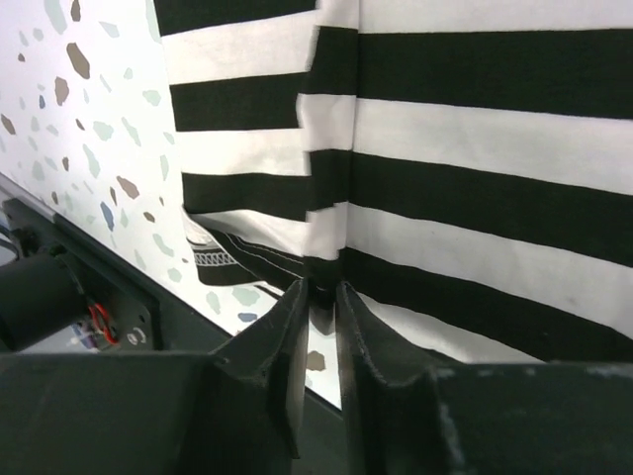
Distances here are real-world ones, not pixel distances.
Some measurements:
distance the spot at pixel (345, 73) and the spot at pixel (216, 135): 64 millimeters
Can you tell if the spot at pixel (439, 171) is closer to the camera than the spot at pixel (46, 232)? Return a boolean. True
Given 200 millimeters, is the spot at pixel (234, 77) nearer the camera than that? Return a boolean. True
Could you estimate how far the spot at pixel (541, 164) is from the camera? 109 millimeters
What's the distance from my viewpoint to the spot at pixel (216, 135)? 162 millimeters
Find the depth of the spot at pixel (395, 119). 127 millimeters
